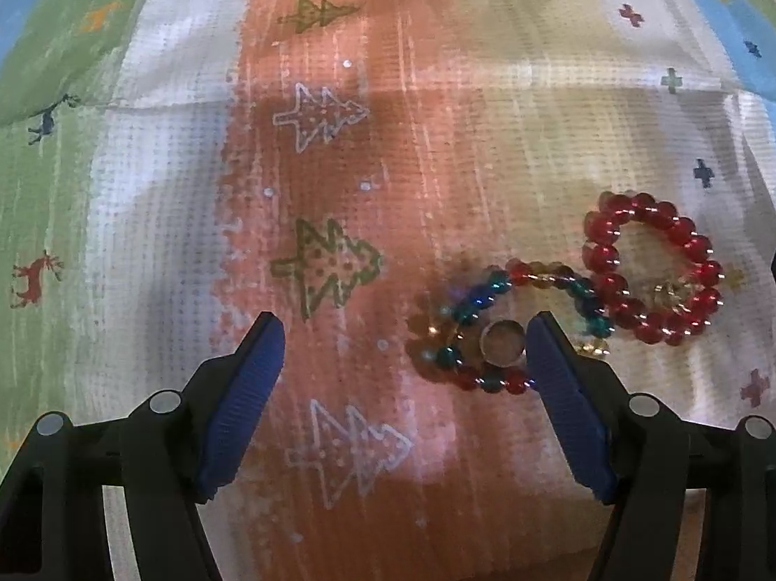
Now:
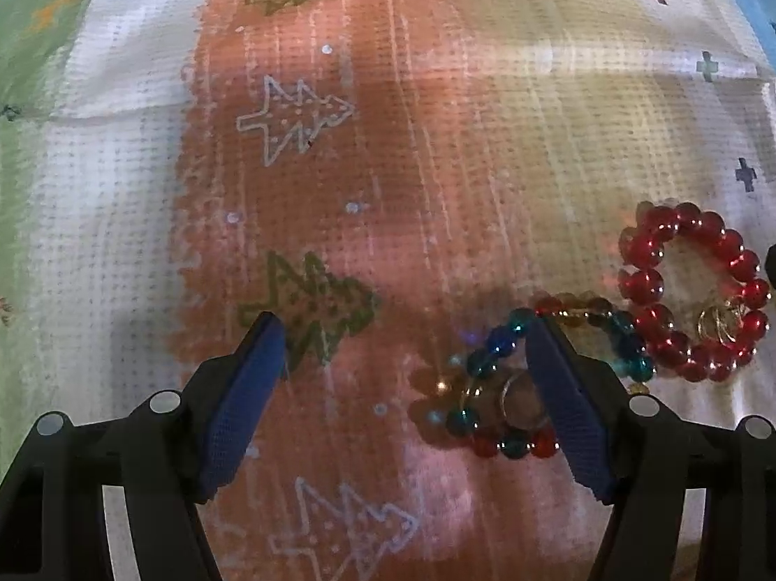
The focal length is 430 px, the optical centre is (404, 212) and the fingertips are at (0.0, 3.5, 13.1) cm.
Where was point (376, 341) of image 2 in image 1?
[381, 291]
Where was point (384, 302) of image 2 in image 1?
[388, 261]
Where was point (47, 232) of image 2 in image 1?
[106, 200]
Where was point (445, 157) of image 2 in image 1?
[440, 151]
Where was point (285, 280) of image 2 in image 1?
[310, 240]
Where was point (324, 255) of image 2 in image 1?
[343, 222]
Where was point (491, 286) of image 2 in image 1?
[474, 254]
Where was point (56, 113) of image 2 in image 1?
[115, 103]
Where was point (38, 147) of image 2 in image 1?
[99, 130]
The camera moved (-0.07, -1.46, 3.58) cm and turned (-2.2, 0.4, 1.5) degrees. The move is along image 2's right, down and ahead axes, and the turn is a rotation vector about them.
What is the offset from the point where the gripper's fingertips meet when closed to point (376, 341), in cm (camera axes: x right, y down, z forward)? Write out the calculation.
In image 1: (381, 291)
Lens distortion: small
With the camera's turn undone = (381, 291) rotated by (2.2, -0.4, -1.5) degrees = (380, 275)
Shift in y = 275 - 341 = -66 px
Pixels from centre = 275 - 212 = 63 px
Depth = (focal length * move down - pixels from centre * move ahead) / shift = (430 * (-1.46) - 63 * 3.58) / (-66) = (-627.8 - 225.54) / (-66) = -853.34 / (-66) = 12.9 cm
Right of the camera = (x - centre x) * depth / focal length = (376 - 404) * 12.9 / 430 = -0.8 cm
Down from the camera = (y - centre y) * depth / focal length = (341 - 212) * 12.9 / 430 = 3.9 cm
Offset = (right, down, depth) - fingertips = (-0.8, 3.9, 12.9) - (0.0, 3.5, 13.1) = (-0.8, 0.4, -0.2) cm
Between the fingers? yes
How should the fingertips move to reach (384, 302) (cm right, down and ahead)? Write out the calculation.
In image 1: (388, 261)
Lens distortion: small
With the camera's turn undone = (388, 261) rotated by (2.2, -0.4, -1.5) degrees = (386, 245)
Shift in y = 245 - 302 = -57 px
Pixels from centre = 245 - 212 = 33 px
Depth = (focal length * move down - pixels from centre * move ahead) / shift = (430 * (-1.46) - 33 * 3.58) / (-57) = (-627.8 - 118.14) / (-57) = -745.94 / (-57) = 13.1 cm
Right of the camera = (x - centre x) * depth / focal length = (384 - 404) * 13.1 / 430 = -0.6 cm
Down from the camera = (y - centre y) * depth / focal length = (302 - 212) * 13.1 / 430 = 2.7 cm
Offset = (right, down, depth) - fingertips = (-0.6, 2.7, 13.1) - (0.0, 3.5, 13.1) = (-0.6, -0.8, 0.0) cm
Between the fingers? yes
